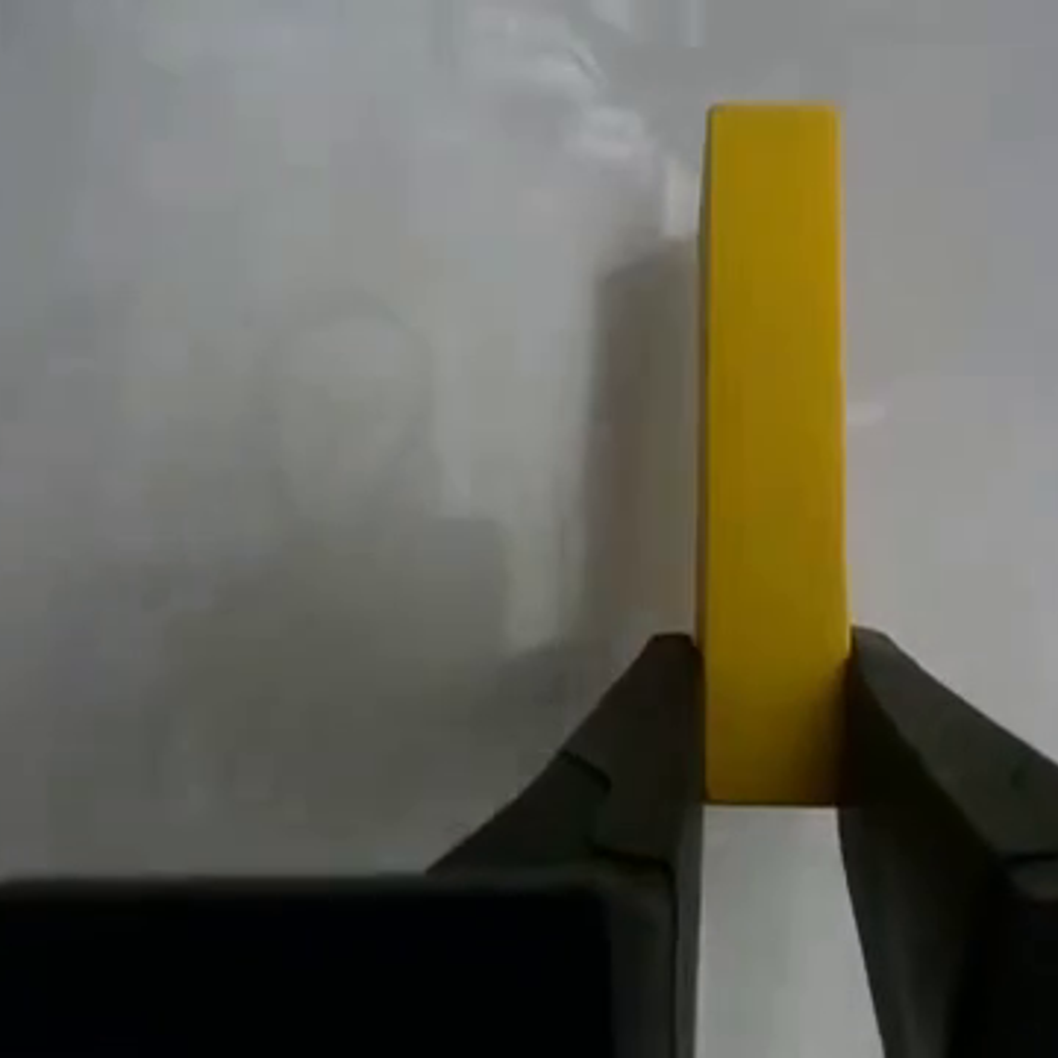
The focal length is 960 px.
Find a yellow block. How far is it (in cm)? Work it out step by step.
Position in the image: (771, 553)
Opposite edges: (772, 107), (772, 803)
Size in the image = 803 - 107 = 696 px
Physical size ≈ 7.7 cm
Distance = focal length * physical size / size in the image = 960 * 7.7 / 696 = 10.6 cm
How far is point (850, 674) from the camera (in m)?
0.094
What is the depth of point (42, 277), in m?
0.113
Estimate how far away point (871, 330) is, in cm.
14.3
